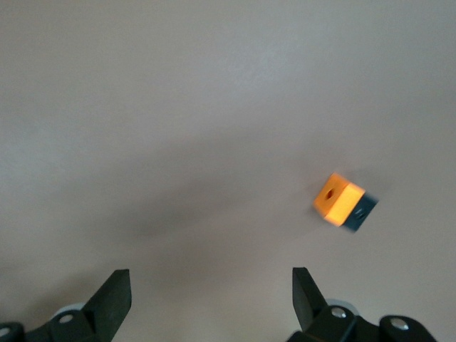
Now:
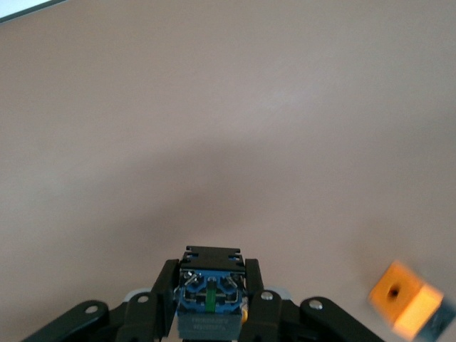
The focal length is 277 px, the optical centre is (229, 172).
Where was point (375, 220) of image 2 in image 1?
[316, 136]
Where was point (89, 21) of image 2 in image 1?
out of view
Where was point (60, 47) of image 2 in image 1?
out of view
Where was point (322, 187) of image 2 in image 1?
[270, 109]
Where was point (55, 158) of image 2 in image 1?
[35, 91]
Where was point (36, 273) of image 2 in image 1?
[28, 196]
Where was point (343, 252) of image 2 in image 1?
[290, 166]
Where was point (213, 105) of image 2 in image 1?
[171, 37]
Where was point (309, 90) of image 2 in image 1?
[254, 21]
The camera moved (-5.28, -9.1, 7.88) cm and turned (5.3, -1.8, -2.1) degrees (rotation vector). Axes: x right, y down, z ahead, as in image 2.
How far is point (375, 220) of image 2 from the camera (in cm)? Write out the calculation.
Match in image 1: (316, 136)
Lens distortion: small
Corrected for the turn = (316, 136) rotated by (-5.3, 1.8, 2.1) degrees = (326, 165)
Disparity in y = 165 - 220 = -55 px
Pixels from centre = 165 - 172 = -7 px
Depth = (focal length · move down - pixels from centre · move ahead) / disparity = (277 · (-9.1) - (-7) · 7.88) / (-55) = (-2520.7 - (-55.16)) / (-55) = -2465.54 / (-55) = 44.8 cm
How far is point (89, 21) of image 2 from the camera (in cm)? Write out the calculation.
Match in image 1: out of view, so can't triangulate
Estimated depth ≈ 40.5 cm
